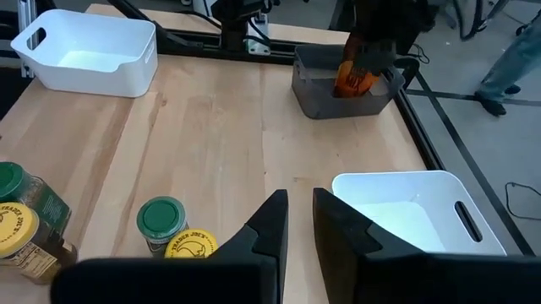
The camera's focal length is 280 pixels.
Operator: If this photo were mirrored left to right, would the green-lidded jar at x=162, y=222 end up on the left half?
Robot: No.
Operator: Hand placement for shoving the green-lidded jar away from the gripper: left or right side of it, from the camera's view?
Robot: Right.
